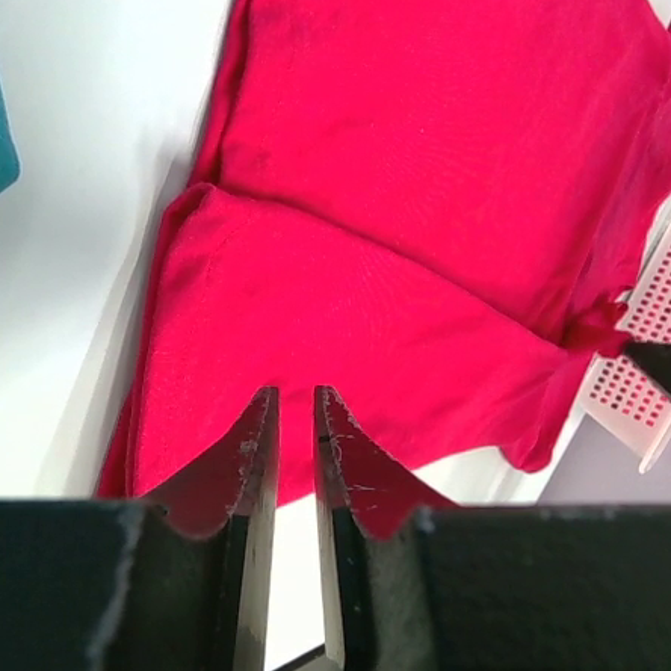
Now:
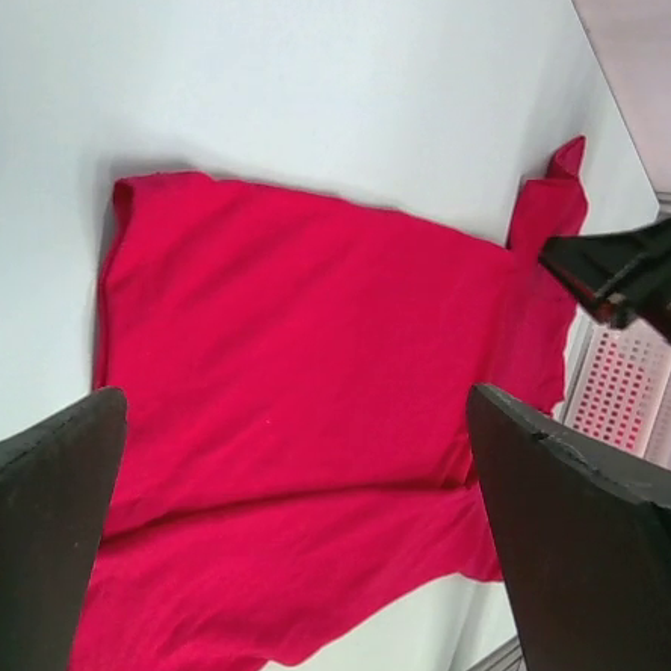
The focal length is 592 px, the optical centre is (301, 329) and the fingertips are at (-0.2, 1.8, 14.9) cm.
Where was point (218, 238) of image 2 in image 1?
out of view
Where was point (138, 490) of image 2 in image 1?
[272, 144]
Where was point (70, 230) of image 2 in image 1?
out of view
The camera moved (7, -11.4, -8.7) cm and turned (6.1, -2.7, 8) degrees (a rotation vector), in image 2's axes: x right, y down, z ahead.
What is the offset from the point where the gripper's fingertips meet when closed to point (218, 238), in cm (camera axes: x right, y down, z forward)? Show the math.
In image 1: out of view, so can't triangulate
Depth by eye ≈ 27.0 cm
Right of the camera = (x - centre x) * depth / focal length = (218 - 301) * 27.0 / 592 = -3.8 cm
Down from the camera = (y - centre y) * depth / focal length = (238 - 329) * 27.0 / 592 = -4.2 cm
From the fingertips = (right, down, depth) - fingertips = (-3.8, -4.2, 27.0) - (-0.2, 1.8, 14.9) = (-3.6, -6.0, 12.1) cm
Would closing now pinch that exact spot? no
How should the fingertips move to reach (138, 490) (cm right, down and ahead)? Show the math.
In image 1: (272, 144)
Lens distortion: small
Corrected for the turn = (272, 144) rotated by (-6.1, 2.7, -8) degrees = (280, 215)
Parallax in y = 215 - 490 = -275 px
Pixels from centre = 215 - 329 = -114 px
Depth = (focal length * move down - pixels from centre * move ahead) / parallax = (592 * (-11.4) - (-114) * (-8.7)) / (-275) = (-6748.8 - 991.8) / (-275) = -7740.6 / (-275) = 28.1 cm
Right of the camera = (x - centre x) * depth / focal length = (138 - 301) * 28.1 / 592 = -7.7 cm
Down from the camera = (y - centre y) * depth / focal length = (490 - 329) * 28.1 / 592 = 7.6 cm
From the fingertips = (right, down, depth) - fingertips = (-7.7, 7.6, 28.1) - (-0.2, 1.8, 14.9) = (-7.5, 5.8, 13.2) cm
Would closing now pinch that exact spot? no
